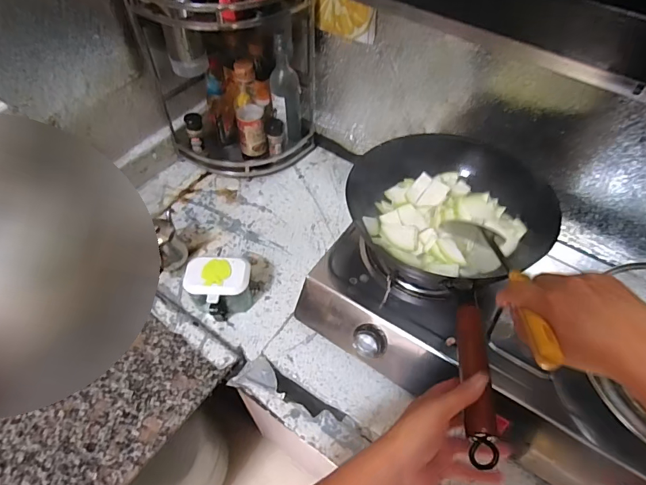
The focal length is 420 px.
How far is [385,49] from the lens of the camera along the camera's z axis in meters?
0.788

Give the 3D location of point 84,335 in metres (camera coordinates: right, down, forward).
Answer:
(-0.399, 0.157, 0.704)

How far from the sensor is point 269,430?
1.286 metres

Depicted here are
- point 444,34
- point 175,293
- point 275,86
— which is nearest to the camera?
point 444,34

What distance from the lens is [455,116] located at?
2.617 ft

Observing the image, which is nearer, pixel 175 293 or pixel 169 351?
pixel 169 351

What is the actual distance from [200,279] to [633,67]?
1228mm

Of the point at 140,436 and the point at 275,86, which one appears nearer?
the point at 140,436

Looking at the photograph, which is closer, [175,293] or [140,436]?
[140,436]

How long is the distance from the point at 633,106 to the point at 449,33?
302 millimetres

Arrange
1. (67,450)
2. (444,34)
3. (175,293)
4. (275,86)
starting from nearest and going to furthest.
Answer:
(67,450), (444,34), (175,293), (275,86)

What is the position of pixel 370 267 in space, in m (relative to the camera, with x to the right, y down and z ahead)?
(0.082, 0.044, 0.716)

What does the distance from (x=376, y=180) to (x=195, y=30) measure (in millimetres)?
442

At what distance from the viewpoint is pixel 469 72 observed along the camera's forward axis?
28.71 inches

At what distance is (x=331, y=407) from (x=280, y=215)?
0.434 meters

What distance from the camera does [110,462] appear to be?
62.9 cm

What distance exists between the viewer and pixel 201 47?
0.807 meters

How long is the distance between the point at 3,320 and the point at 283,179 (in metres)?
0.597

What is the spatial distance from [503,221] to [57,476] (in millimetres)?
785

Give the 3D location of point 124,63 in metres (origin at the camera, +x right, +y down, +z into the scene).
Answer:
(-0.378, -0.340, 0.816)

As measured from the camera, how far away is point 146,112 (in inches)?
35.28

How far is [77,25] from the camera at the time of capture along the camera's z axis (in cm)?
72.3

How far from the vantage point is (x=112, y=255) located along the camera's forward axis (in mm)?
673
